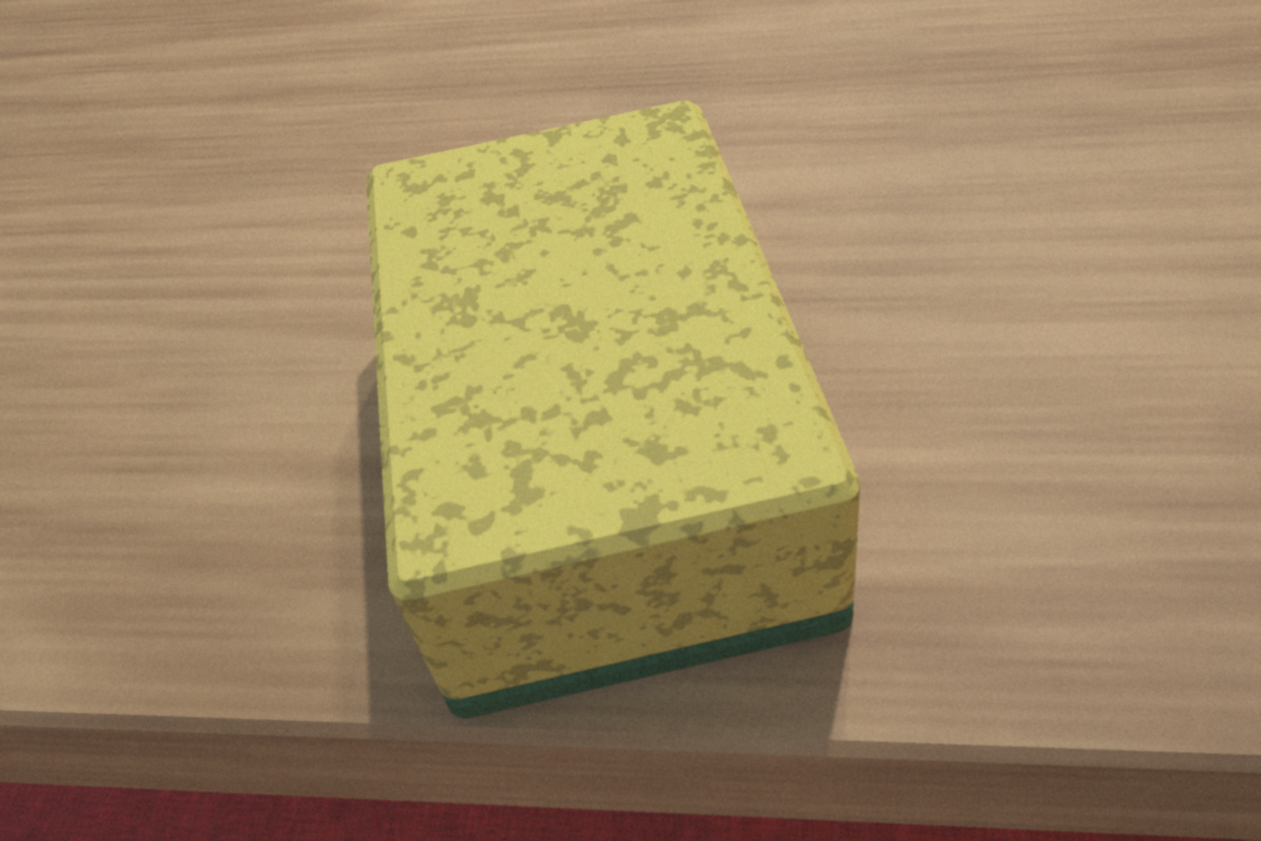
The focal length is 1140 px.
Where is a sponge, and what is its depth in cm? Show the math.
Pixel: (596, 416)
Edges: (382, 451), (805, 353)
Span in the image = sqrt((805 - 382)^2 + (451 - 353)^2) = 434 px
True span: about 7.1 cm
Distance = focal length * true span / span in the image = 1140 * 7.1 / 434 = 18.6 cm
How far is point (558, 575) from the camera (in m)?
0.17
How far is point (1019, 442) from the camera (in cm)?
22.2
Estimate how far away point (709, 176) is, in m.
0.22
